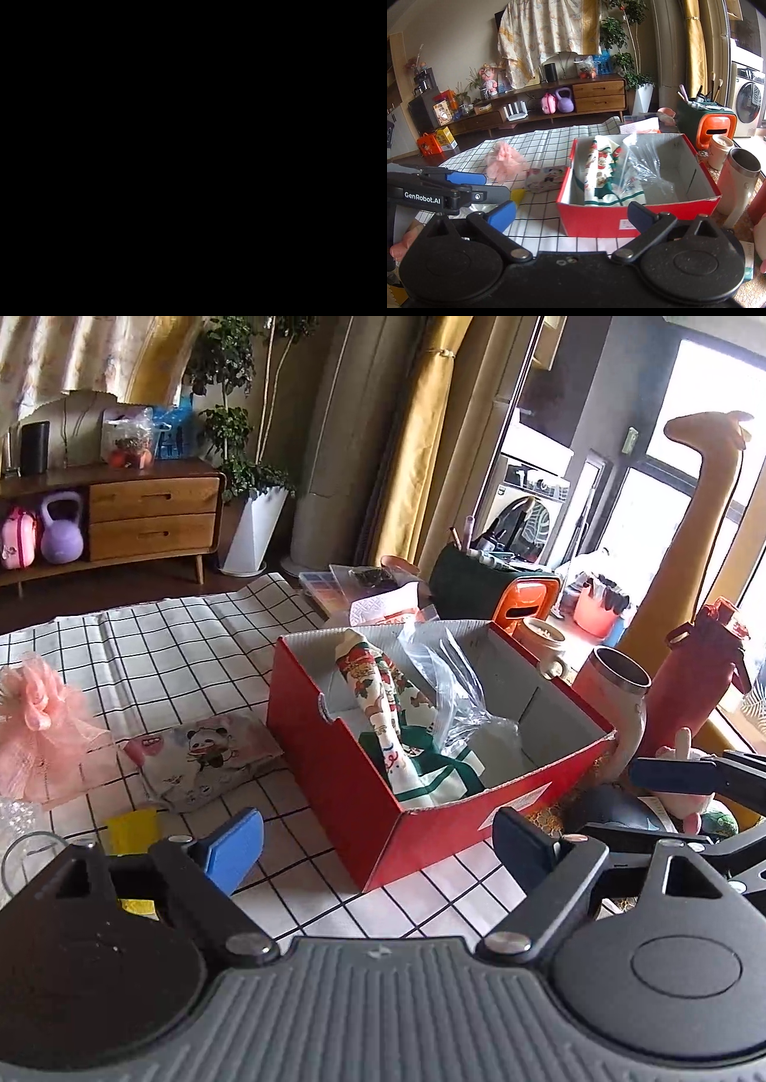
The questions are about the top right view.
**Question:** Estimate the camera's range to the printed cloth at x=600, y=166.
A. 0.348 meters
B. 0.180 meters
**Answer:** A

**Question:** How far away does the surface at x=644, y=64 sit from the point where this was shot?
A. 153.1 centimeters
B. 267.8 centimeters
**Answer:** A

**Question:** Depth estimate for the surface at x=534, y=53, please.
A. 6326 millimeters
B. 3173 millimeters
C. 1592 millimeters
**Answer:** C

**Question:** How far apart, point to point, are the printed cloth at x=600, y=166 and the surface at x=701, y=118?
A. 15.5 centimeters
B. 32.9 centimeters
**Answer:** B

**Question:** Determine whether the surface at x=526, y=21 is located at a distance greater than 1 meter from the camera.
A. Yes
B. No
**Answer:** A

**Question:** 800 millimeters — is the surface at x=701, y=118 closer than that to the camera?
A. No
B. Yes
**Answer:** B

